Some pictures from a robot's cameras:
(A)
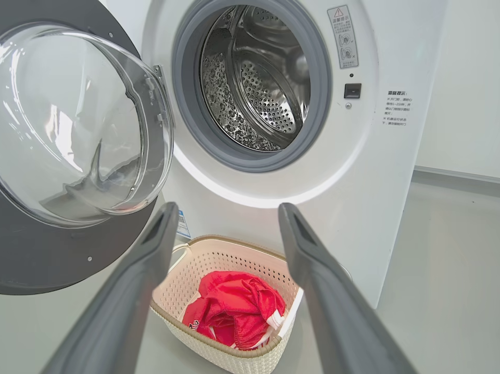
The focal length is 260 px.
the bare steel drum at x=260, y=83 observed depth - 23.1 in.
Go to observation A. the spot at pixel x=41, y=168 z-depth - 10.5 in.
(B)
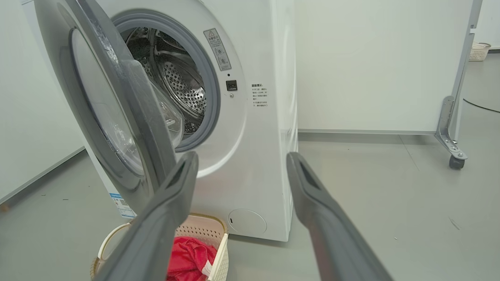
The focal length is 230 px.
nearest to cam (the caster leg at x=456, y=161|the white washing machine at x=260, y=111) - The white washing machine.
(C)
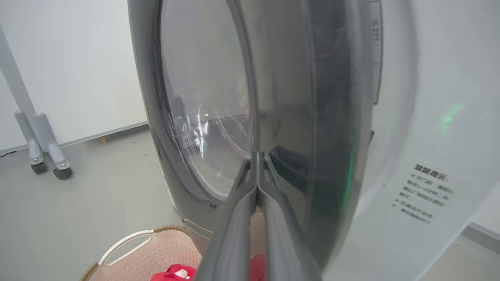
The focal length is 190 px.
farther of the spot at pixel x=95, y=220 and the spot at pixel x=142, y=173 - The spot at pixel x=142, y=173.
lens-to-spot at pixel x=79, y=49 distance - 28.2 in.
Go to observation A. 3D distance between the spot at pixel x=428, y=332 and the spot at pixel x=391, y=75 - 20.1 in.
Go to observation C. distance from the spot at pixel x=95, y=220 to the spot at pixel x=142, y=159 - 12.6 in.
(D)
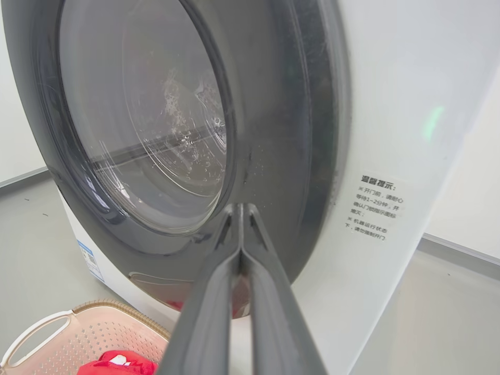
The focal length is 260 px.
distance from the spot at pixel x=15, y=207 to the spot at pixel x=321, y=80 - 43.1 in.
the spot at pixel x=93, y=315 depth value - 16.2 in.
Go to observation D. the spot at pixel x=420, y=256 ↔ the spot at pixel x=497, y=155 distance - 14.8 in.
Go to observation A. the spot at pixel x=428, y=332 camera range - 21.4 in.
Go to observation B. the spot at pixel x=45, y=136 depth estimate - 34.7 in.
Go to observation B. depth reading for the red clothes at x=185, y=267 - 19.6 in.
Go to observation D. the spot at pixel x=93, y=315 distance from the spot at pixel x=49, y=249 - 15.7 in.
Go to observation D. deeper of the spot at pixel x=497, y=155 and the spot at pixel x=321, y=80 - The spot at pixel x=497, y=155.
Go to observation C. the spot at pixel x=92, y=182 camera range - 28.2 in.
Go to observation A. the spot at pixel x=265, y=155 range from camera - 21.0 in.
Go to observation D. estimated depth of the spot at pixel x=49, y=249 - 26.4 in.
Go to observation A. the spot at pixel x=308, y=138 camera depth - 17.6 in.
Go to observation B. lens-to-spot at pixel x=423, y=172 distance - 34.3 in.
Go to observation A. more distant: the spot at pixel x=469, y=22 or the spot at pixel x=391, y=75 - The spot at pixel x=469, y=22.
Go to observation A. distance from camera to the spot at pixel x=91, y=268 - 14.5 in.
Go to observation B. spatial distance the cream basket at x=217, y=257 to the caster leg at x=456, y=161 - 36.8 in.
